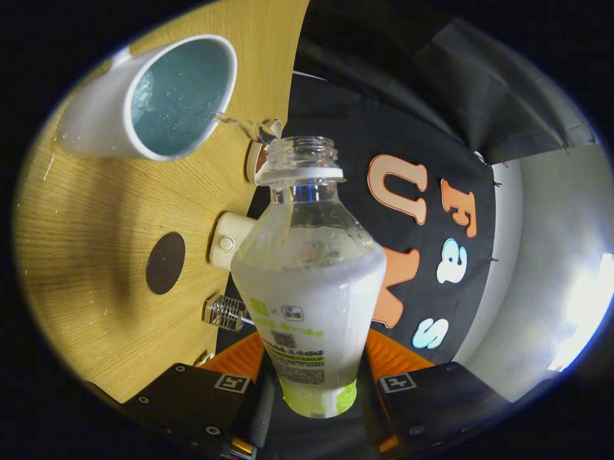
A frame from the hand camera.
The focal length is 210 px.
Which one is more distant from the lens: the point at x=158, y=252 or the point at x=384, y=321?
The point at x=384, y=321.

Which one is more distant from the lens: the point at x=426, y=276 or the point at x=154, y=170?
The point at x=426, y=276.

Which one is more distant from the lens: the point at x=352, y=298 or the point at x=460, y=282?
The point at x=460, y=282.

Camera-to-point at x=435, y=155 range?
0.855 m.

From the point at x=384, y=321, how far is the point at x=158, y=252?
0.785 m.

